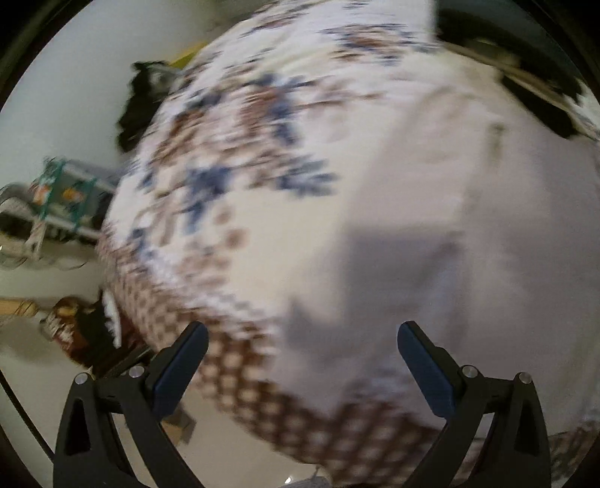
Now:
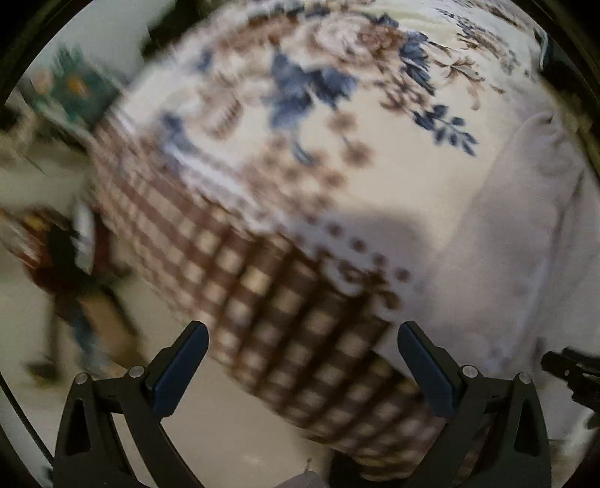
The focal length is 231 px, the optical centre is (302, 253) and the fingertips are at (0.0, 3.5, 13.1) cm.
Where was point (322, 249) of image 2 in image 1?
[221, 312]
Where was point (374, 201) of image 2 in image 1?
[248, 272]
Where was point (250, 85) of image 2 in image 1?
[176, 195]
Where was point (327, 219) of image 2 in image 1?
[222, 292]
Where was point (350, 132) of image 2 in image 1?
[229, 222]
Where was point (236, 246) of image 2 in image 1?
[183, 318]
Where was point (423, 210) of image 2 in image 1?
[284, 268]
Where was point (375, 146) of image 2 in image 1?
[247, 227]
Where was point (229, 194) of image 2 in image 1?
[174, 284]
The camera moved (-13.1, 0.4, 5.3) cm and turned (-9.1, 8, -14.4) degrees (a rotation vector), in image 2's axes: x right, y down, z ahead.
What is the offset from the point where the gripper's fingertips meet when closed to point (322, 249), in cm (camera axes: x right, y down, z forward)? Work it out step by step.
In image 1: (221, 312)
Lens distortion: small
Without the rotation = (221, 312) rotated by (9.1, -8, 14.4) degrees = (177, 250)
Parallax in x = 177 − 322 = -145 px
Pixels from centre = 177 − 302 = -125 px
Depth = (focal length × move right − pixels from centre × move ahead) / parallax = (231 × (-13.1) − (-125) × 5.3) / (-145) = (-3026.1 − (-662.5)) / (-145) = -2363.6 / (-145) = 16.3 cm
Right of the camera = (x − centre x) × depth / focal length = (322 − 302) × 16.3 / 231 = 1.4 cm
Down from the camera = (y − centre y) × depth / focal length = (249 − 253) × 16.3 / 231 = -0.3 cm
Offset = (right, down, depth) − fingertips = (1.4, -0.3, 16.3) − (0.0, 3.5, 13.1) = (1.4, -3.8, 3.2) cm
If I closed now, would that point be between the fingertips? no
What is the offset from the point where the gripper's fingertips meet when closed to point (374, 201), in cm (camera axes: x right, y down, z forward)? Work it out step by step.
In image 1: (248, 272)
Lens distortion: small
Without the rotation = (248, 272) rotated by (9.1, -8, 14.4) degrees = (214, 217)
Parallax in x = 214 − 374 = -160 px
Pixels from centre = 214 − 302 = -88 px
Depth = (focal length × move right − pixels from centre × move ahead) / parallax = (231 × (-13.1) − (-88) × 5.3) / (-160) = (-3026.1 − (-466.4)) / (-160) = -2559.7 / (-160) = 16.0 cm
Right of the camera ≈ 5.2 cm
Down from the camera ≈ -3.8 cm
Offset = (right, down, depth) − fingertips = (5.2, -3.8, 16.0) − (0.0, 3.5, 13.1) = (5.2, -7.3, 2.9) cm
If I closed now, would that point be between the fingertips? no
